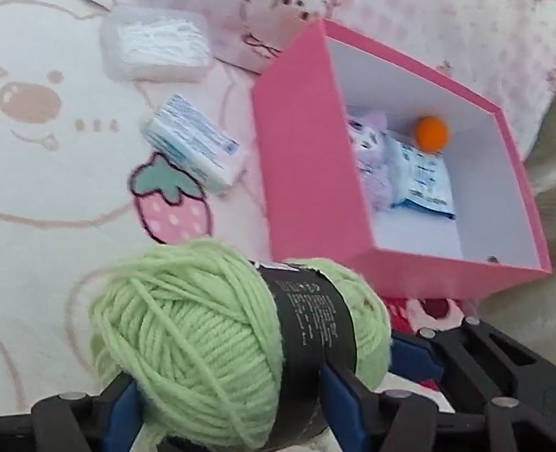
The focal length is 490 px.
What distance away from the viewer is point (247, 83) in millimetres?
459

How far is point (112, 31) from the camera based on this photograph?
364 mm

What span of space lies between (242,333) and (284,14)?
0.38 meters

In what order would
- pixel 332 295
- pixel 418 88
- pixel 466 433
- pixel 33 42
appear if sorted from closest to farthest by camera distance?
pixel 466 433 → pixel 332 295 → pixel 33 42 → pixel 418 88

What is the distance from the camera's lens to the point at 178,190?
0.36 metres

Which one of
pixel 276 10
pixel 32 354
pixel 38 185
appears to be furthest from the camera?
pixel 276 10

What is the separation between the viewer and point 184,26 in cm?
39.5

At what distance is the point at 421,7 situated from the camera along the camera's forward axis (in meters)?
0.49

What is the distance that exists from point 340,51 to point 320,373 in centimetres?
34.3

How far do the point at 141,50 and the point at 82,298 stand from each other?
202 millimetres

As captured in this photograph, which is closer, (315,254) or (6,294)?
(6,294)

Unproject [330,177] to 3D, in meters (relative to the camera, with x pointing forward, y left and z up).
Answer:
(0.346, -0.037, 0.034)

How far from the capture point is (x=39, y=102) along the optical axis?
321mm

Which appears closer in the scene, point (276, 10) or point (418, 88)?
point (276, 10)

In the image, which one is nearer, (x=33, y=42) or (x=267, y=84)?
(x=33, y=42)

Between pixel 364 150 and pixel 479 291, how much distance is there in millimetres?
197

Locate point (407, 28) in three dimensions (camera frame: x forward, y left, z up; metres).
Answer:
(0.498, -0.145, 0.216)

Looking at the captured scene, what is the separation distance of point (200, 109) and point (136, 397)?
32.3 centimetres

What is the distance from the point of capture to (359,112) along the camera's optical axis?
0.49 meters

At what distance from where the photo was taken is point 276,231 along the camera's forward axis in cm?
39.5

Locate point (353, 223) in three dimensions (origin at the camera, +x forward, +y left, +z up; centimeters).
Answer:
(32.2, -4.9, 0.2)

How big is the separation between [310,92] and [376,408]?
0.31 m

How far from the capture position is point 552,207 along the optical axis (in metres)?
0.83
